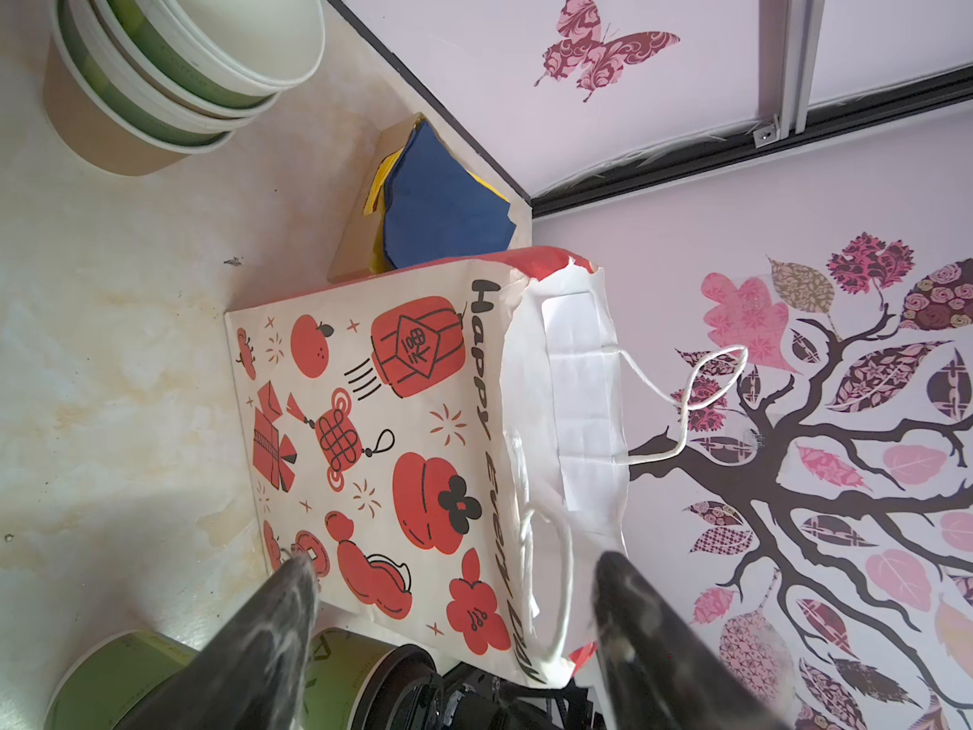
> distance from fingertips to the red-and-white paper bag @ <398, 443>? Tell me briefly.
Around 5.7 inches, I'd say.
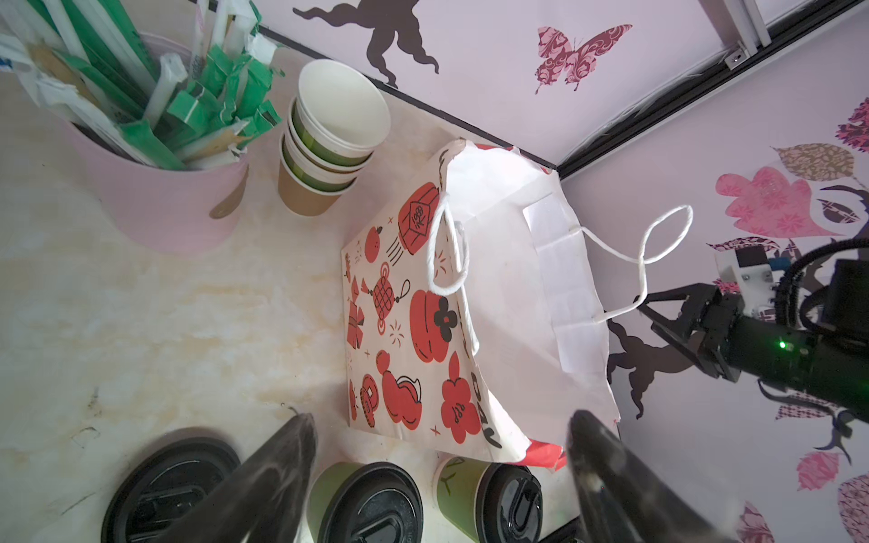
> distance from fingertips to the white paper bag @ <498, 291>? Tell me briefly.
Around 10.3 inches, I'd say.
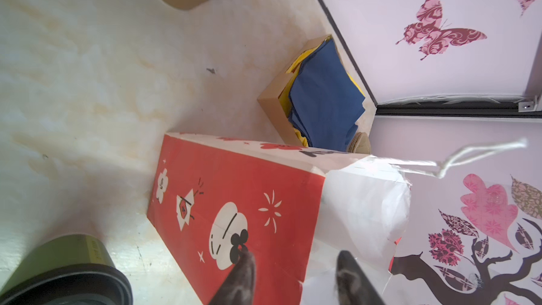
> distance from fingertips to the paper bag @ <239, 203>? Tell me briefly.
Around 2.3 inches, I'd say.
